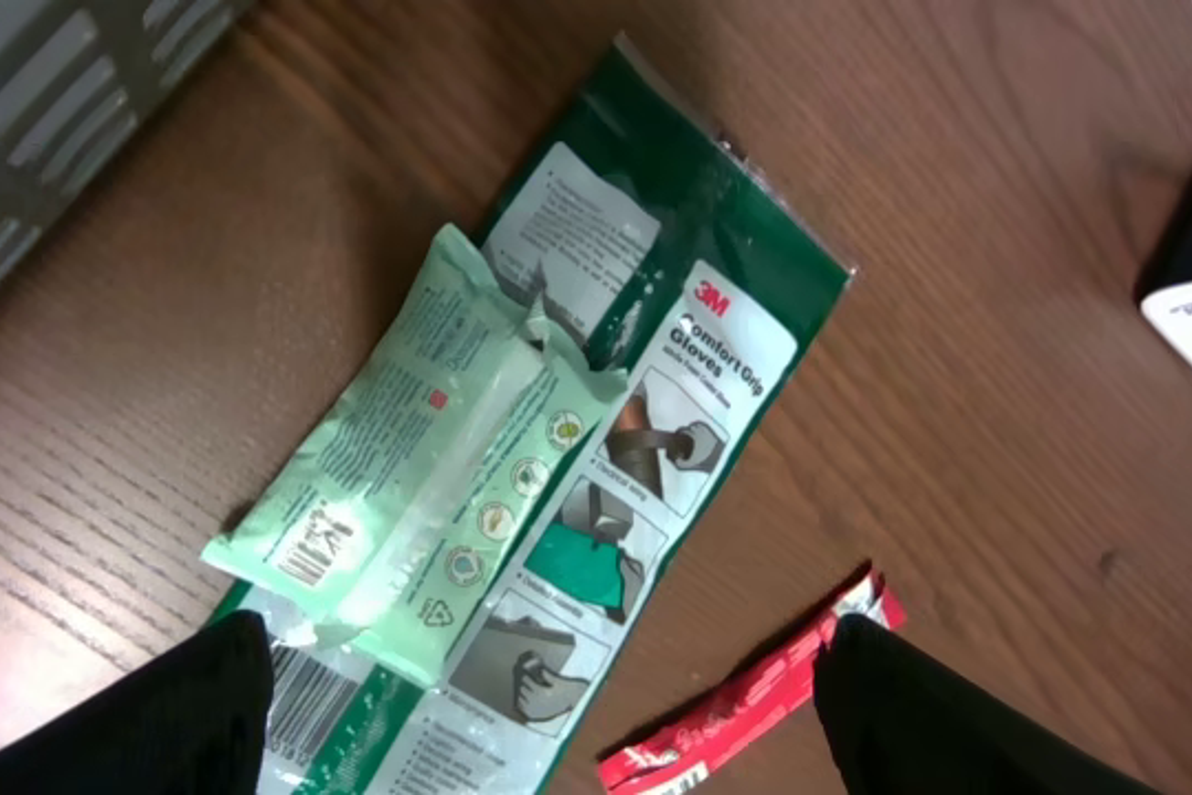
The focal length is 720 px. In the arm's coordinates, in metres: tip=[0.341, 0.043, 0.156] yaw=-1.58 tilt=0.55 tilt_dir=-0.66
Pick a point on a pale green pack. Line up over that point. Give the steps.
Pale green pack: pixel (371, 537)
Going straight down, the gripper lands at: (388, 495)
Offset right in the picture ≈ -0.005 m
Offset up in the picture ≈ -0.013 m
Picture right, in the arm's axes = (cos(yaw), sin(yaw)) = (cos(-1.58), sin(-1.58)) = (-0.009, -1.000)
Picture up, in the arm's axes = (-sin(yaw), cos(yaw)) = (1.000, -0.009)
Move = offset right × picture right + offset up × picture up = -0.005 × (-0.009, -1.000) + (-0.013) × (1.000, -0.009) = (-0.013, 0.005) m
Goal = tip + move = (0.341, 0.043) + (-0.013, 0.005) = (0.328, 0.048) m
Distance to move = √((-0.013)² + 0.005²) = 0.014 m
Lined up before moving (within 0.02 m)? 0.014 < 0.02, so yes
